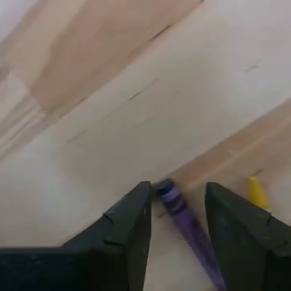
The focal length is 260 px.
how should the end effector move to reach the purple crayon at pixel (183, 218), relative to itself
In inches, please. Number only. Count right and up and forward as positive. 0.0, -0.3, -0.2
